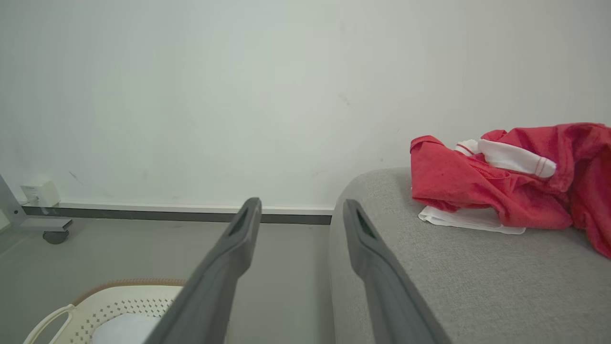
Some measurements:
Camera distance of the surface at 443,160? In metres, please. The surface at 443,160 lies at roughly 0.295 m from the camera.
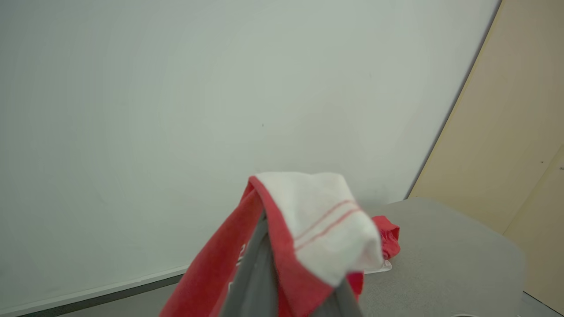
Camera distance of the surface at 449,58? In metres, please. The surface at 449,58 lies at roughly 1.106 m from the camera.
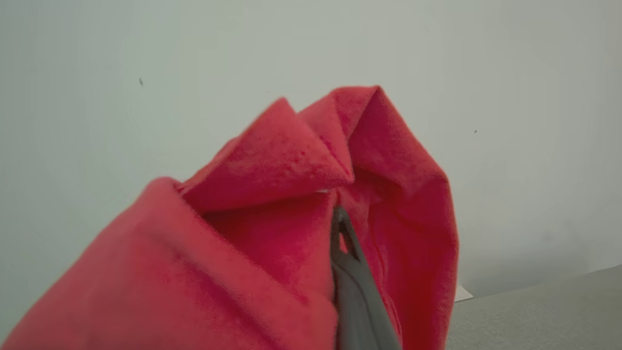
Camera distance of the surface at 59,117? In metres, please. The surface at 59,117 lies at roughly 0.378 m from the camera.
